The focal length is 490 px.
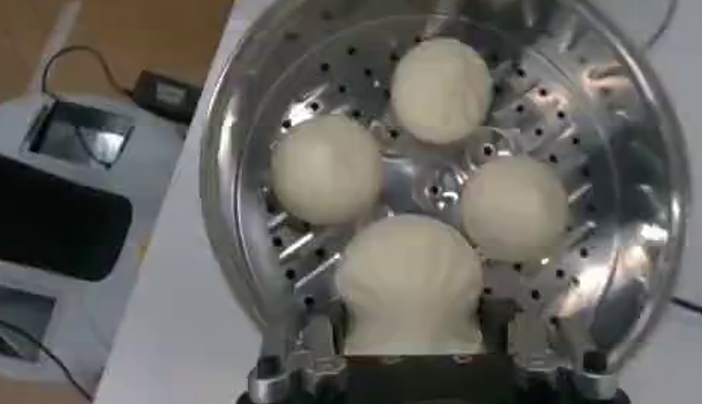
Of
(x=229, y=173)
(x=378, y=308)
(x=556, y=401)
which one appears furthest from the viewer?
(x=229, y=173)

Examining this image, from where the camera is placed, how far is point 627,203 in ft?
1.061

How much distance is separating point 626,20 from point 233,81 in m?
0.480

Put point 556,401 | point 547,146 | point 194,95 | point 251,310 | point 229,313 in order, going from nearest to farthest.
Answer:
point 556,401, point 251,310, point 547,146, point 229,313, point 194,95

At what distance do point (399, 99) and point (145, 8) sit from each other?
1.245 m

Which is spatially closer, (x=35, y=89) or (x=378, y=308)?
(x=378, y=308)

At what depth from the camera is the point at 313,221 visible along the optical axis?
32.8cm

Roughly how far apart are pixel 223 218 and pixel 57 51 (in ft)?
4.252

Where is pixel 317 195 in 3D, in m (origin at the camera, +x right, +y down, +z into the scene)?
(-0.020, -0.004, 0.313)

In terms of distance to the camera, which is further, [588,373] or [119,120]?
[119,120]

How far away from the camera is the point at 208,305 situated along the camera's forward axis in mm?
484

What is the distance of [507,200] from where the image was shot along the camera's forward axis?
0.303 meters

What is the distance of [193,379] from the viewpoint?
0.468 meters

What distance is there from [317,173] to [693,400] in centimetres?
43.4

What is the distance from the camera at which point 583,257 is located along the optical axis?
13.44 inches

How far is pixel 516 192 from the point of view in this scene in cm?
30.1

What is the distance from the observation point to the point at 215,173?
290 mm

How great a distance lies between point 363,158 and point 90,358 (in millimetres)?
817

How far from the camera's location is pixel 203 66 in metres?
1.299

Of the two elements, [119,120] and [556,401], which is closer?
[556,401]

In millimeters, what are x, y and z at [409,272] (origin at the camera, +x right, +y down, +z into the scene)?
(23, 27, 187)

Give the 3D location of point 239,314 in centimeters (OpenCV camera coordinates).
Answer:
(-10.5, 10.8, 48.2)

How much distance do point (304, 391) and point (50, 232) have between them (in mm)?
870
